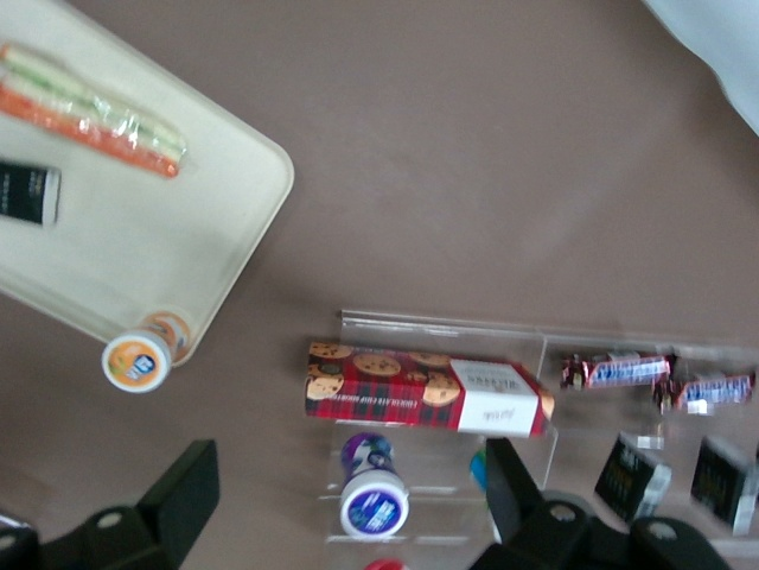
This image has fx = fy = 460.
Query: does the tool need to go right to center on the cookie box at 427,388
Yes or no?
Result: Yes
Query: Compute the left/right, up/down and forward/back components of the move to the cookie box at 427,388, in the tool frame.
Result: Right by 4.8 centimeters / down by 7.5 centimeters / forward by 25.7 centimeters
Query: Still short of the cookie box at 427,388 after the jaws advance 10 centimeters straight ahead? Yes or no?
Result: Yes
